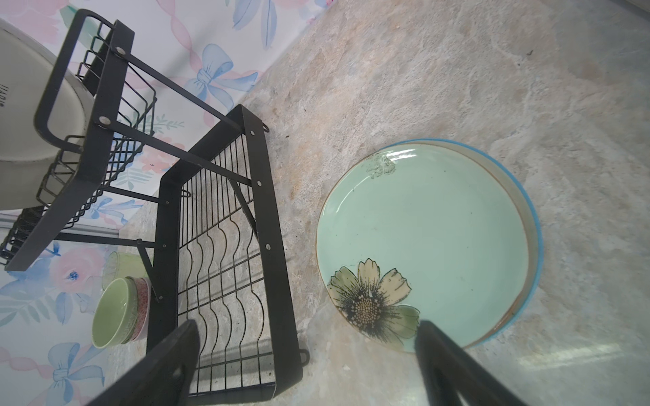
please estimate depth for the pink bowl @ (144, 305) 17.0 inches
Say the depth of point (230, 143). 18.5 inches
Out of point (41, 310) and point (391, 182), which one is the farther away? Point (41, 310)
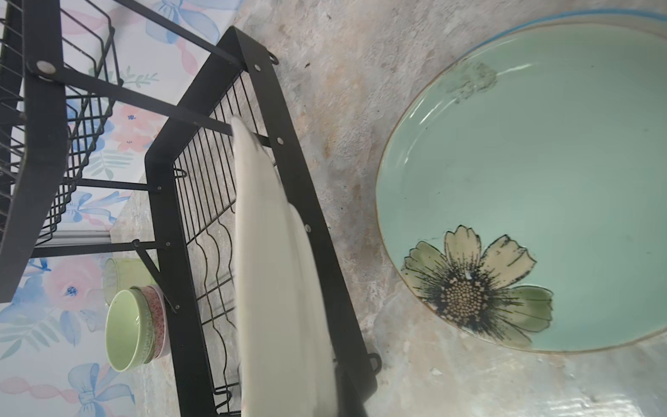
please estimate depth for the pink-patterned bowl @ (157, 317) 16.2 inches
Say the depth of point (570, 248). 7.8 inches
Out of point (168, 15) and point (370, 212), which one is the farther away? Point (168, 15)
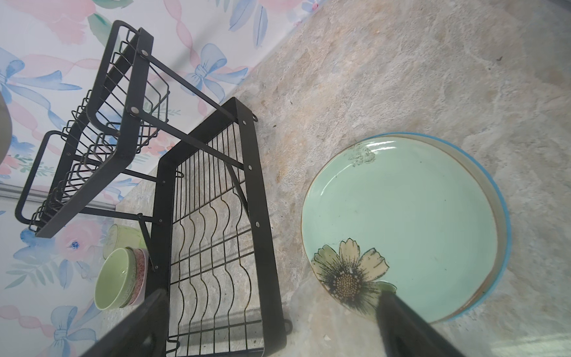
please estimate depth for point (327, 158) 14.1 inches
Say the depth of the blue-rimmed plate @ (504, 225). 8.3 inches
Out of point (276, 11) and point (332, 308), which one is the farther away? Point (276, 11)
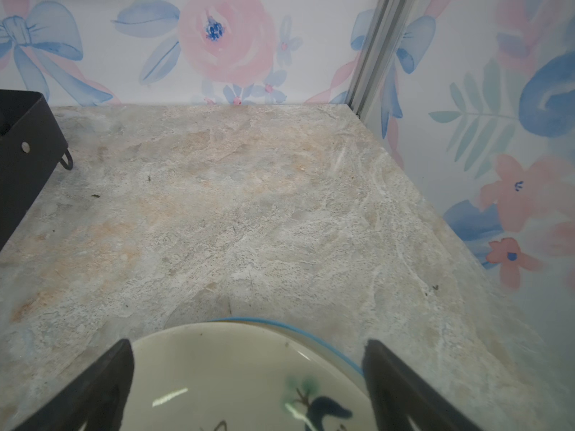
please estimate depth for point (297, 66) 16.0 inches
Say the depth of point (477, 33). 11.9 inches
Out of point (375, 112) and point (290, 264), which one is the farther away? Point (375, 112)
